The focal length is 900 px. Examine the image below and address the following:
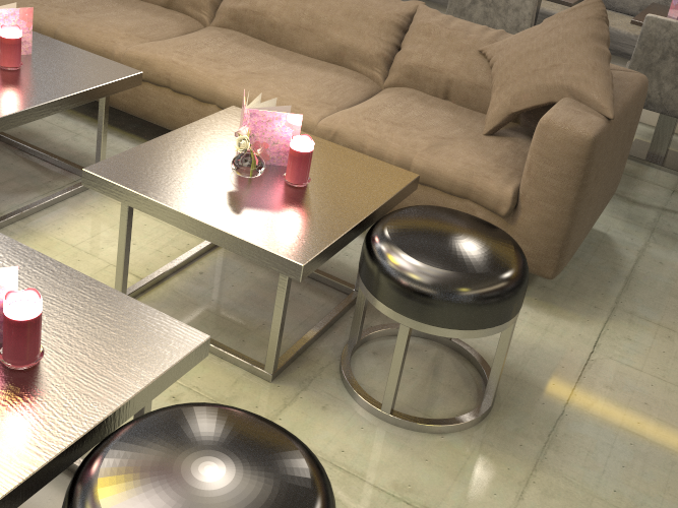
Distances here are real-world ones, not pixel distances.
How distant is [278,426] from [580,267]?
1.82 metres

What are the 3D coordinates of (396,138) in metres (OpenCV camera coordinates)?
(0.18, -0.37, 2.84)

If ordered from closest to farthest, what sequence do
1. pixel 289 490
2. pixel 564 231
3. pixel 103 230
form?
1. pixel 289 490
2. pixel 564 231
3. pixel 103 230

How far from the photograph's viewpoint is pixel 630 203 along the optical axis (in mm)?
3656

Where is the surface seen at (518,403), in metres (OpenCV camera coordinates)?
(0.47, 0.39, 2.43)

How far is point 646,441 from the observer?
2377 millimetres

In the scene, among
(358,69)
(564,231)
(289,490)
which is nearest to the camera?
(289,490)

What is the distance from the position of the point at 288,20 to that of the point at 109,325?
1897mm

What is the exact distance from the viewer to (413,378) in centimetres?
245

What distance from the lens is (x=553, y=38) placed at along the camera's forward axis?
9.18ft

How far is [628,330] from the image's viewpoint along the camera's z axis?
282cm

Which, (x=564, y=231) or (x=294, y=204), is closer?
(x=294, y=204)

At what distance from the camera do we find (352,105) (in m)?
3.09

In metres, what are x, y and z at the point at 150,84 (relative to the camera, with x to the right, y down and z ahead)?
(-0.67, -0.60, 3.19)

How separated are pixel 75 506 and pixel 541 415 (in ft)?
4.48

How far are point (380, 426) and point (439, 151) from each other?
0.93 metres

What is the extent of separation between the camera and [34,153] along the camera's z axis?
3182 millimetres

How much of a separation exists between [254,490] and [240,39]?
2.34 metres

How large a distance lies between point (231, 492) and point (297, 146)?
44.0 inches

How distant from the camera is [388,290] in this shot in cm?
214

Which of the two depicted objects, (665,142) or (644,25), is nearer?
(644,25)

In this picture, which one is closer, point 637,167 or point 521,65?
point 521,65

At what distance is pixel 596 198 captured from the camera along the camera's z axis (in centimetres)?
283
